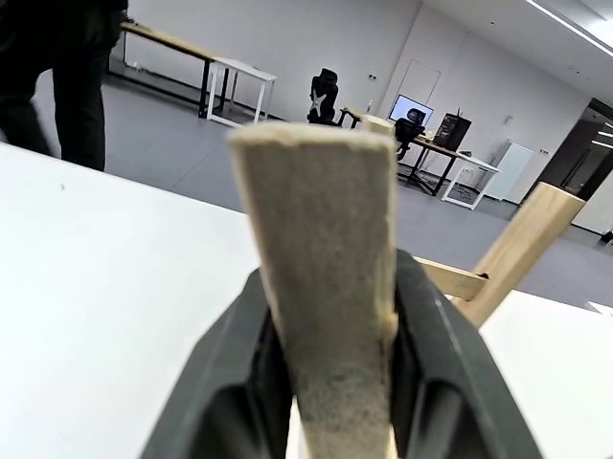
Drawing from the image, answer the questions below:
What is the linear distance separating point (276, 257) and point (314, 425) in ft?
0.152

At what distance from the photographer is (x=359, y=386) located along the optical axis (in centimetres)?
6.6

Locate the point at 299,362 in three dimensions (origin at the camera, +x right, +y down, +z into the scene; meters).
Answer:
(-0.003, 0.026, 0.064)

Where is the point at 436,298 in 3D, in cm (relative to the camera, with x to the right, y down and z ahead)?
(2.6, 1.2, 6.1)

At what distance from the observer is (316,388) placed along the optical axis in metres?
0.067

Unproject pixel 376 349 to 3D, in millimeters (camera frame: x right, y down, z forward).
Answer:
(13, 23, 62)

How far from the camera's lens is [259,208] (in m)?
0.054

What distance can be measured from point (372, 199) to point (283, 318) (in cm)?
3.0

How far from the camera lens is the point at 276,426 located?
0.060 m

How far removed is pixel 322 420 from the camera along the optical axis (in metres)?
0.071

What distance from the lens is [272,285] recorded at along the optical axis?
0.057 m

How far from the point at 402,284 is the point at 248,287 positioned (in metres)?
0.035

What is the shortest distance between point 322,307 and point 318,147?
3.1cm

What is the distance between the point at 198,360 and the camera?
5.5 cm

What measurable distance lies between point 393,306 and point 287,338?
0.076 feet

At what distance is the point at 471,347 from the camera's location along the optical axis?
54 mm

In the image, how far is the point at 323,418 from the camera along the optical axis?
0.071 m

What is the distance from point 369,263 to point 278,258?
1.8 cm
